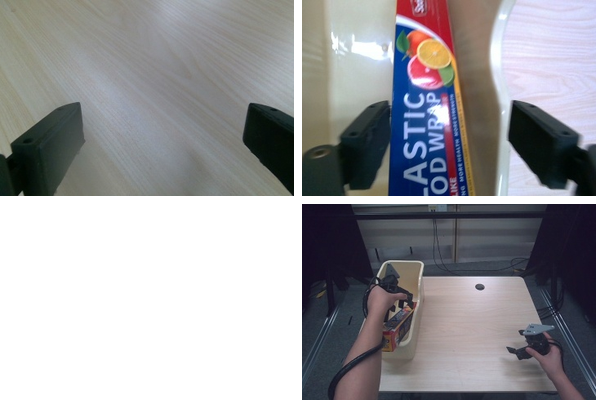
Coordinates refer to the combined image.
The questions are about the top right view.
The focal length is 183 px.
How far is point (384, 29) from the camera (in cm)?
23.5
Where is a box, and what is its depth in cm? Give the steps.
Position in the image: (422, 126)
Edges: (392, 100), (461, 100)
Size in pixels = 461 - 392 = 69 px
Actual size ~ 5.0 cm
Distance from the camera = focal length * actual size / size in pixels = 183 * 5.0 / 69 = 13.3 cm
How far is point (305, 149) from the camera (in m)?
0.17
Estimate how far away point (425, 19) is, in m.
0.17
